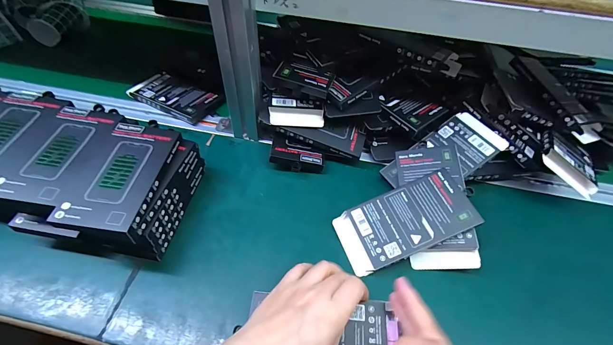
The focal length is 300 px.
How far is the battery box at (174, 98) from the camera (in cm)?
51.3
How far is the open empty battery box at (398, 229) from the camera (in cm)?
35.3
